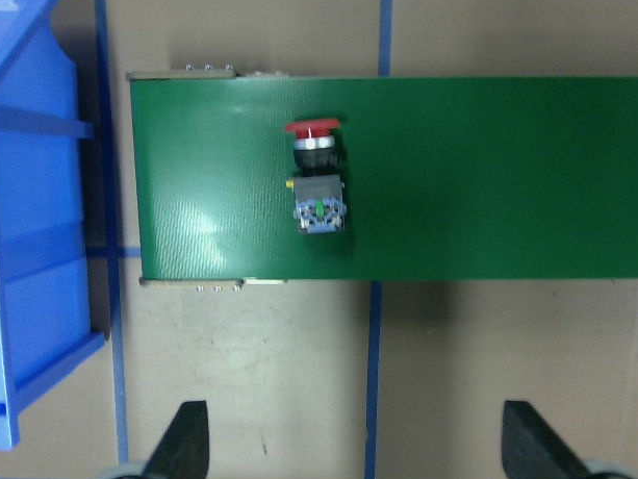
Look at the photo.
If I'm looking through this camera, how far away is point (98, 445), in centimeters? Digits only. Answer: 47.2
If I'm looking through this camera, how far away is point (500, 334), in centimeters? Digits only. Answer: 44.3
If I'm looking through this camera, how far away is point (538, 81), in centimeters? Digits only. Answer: 34.1
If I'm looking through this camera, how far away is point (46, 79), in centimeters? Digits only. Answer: 36.2
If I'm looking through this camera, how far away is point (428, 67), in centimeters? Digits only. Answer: 40.6
